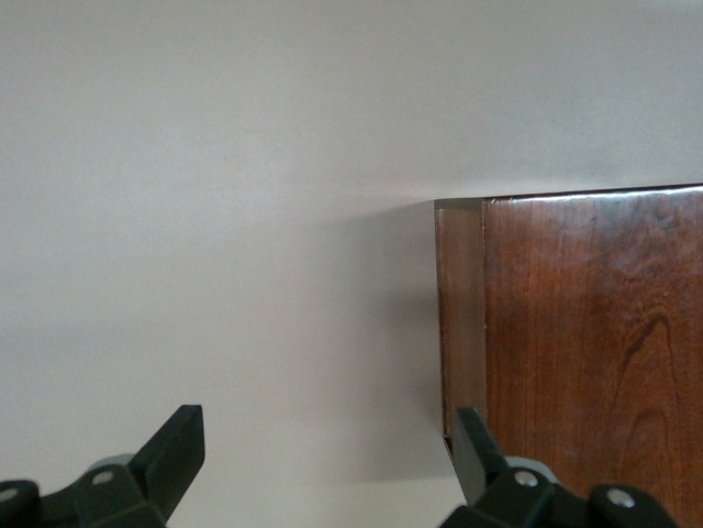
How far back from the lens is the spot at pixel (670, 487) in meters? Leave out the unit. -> 0.407
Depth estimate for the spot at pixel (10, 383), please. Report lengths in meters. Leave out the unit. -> 0.605
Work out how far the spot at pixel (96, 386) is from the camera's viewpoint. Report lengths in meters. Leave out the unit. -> 0.607
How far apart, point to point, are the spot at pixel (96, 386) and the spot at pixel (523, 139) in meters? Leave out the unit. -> 0.690
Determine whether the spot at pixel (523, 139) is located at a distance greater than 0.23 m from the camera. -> yes
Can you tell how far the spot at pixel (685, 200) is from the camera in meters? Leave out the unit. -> 0.367
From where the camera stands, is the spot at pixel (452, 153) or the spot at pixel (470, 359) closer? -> spot at pixel (470, 359)
